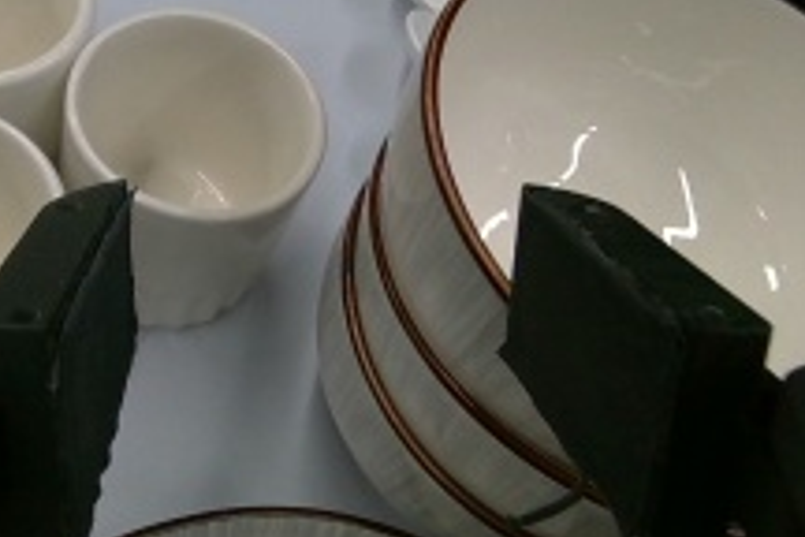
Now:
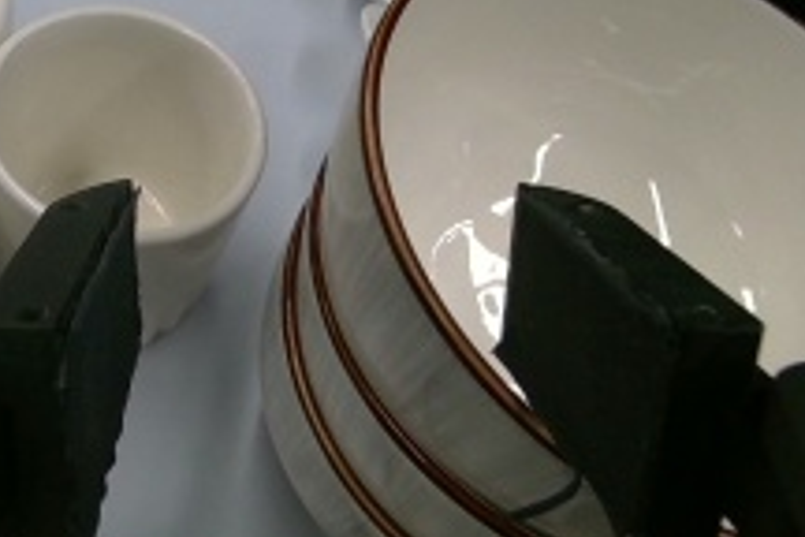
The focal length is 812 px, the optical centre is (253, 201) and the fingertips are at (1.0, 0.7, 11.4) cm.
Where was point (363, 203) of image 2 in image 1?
[421, 186]
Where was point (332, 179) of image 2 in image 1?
[390, 165]
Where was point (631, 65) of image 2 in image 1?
[662, 63]
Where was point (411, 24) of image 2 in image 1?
[462, 29]
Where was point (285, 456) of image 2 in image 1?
[340, 417]
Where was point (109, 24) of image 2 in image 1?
[182, 25]
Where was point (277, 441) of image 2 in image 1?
[333, 404]
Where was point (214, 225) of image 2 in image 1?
[276, 208]
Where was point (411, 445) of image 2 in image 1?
[463, 395]
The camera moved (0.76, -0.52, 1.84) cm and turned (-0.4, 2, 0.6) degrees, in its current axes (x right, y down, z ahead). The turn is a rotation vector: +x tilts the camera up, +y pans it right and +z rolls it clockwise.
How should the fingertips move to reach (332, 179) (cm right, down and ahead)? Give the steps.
In image 1: (390, 165)
Lens distortion: small
Without the rotation = (390, 165) rotated by (0.4, -2, -0.6) degrees = (361, 158)
Shift in x = 361 - 332 = 29 px
Pixels from centre = 361 - 253 = 108 px
Depth = (focal length * move right - pixels from centre * move ahead) / shift = (812 * 0.76 - 108 * 1.84) / 29 = (617.12 - 198.72) / 29 = 418.4 / 29 = 14.4 cm
Right of the camera = (x - centre x) * depth / focal length = (332 - 253) * 14.4 / 812 = 1.4 cm
Down from the camera = (y - centre y) * depth / focal length = (179 - 201) * 14.4 / 812 = -0.4 cm
From the fingertips = (right, down, depth) - fingertips = (1.4, -0.4, 14.4) - (1.0, 0.7, 11.4) = (0.4, -1.1, 3.0) cm
Would the fingertips close on that exact spot? no
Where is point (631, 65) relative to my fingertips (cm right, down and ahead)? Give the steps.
In image 1: (662, 63)
Lens distortion: small, but the parallax is too slight for a reliable depth
Depth ≈ 16.7 cm
Right of the camera = (x - centre x) * depth / focal length = (631 - 253) * 16.7 / 812 = 7.8 cm
Down from the camera = (y - centre y) * depth / focal length = (65 - 201) * 16.7 / 812 = -2.8 cm
From the fingertips = (right, down, depth) - fingertips = (7.8, -2.8, 16.7) - (1.0, 0.7, 11.4) = (6.8, -3.5, 5.3) cm
Would the fingertips close on that exact spot? no
